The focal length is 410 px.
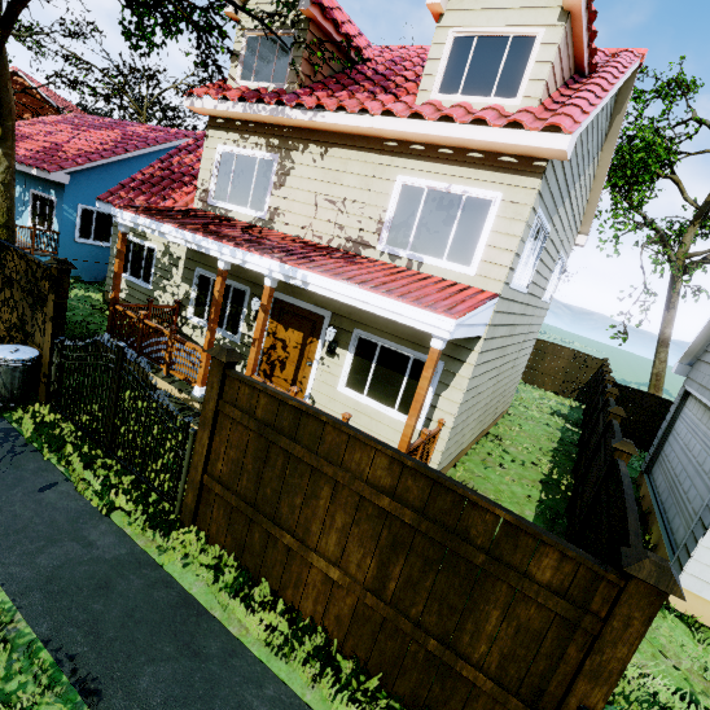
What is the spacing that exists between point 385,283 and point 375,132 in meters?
3.24

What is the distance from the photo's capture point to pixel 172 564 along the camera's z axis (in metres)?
4.86

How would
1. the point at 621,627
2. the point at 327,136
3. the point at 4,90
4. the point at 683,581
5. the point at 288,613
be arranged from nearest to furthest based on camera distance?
1. the point at 621,627
2. the point at 288,613
3. the point at 683,581
4. the point at 327,136
5. the point at 4,90

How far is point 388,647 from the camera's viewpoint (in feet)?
13.2

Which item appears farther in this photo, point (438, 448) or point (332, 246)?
point (332, 246)

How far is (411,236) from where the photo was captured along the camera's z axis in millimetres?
7802

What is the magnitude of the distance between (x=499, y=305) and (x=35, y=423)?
26.0 feet

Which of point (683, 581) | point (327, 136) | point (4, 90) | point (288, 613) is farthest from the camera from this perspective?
point (4, 90)

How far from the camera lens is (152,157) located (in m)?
17.2

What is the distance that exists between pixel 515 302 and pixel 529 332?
4008 mm

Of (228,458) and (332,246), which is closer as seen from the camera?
(228,458)

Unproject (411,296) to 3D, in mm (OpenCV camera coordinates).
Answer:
(825, -855, 6081)

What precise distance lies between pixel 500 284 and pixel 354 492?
461 centimetres

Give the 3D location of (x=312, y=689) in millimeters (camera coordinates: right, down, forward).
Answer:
(-395, 3156, 3847)

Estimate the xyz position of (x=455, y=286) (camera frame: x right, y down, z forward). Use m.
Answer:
(1.70, -1.14, 7.06)

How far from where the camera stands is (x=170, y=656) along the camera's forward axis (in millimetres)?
3853

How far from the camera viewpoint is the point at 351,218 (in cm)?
838

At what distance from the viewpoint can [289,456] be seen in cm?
449

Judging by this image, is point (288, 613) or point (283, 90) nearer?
point (288, 613)

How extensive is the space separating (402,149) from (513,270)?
303 cm

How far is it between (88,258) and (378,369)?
567 inches

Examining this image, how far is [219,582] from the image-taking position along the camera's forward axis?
4.56 meters

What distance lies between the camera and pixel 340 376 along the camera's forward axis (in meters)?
8.76
